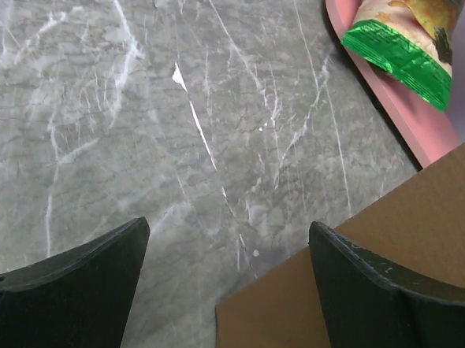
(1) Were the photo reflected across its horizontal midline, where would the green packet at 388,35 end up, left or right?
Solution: right
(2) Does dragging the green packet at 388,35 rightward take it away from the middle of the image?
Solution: yes
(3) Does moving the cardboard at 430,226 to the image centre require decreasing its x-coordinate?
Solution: yes
